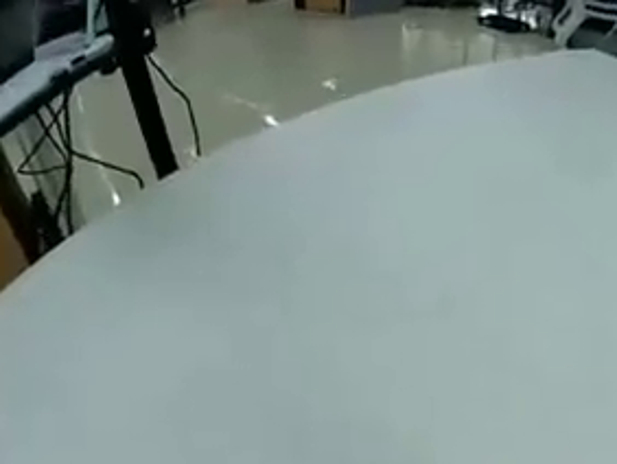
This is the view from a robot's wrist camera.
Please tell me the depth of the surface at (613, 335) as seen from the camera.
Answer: It's about 22.7 centimeters away.
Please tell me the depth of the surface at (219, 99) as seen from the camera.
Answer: It's about 270.9 centimeters away.
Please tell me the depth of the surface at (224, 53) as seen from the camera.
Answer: It's about 365.9 centimeters away.
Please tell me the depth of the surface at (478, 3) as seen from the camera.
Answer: It's about 405.2 centimeters away.
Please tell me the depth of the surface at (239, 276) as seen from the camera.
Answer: It's about 32.4 centimeters away.
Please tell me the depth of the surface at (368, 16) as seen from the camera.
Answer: It's about 398.8 centimeters away.
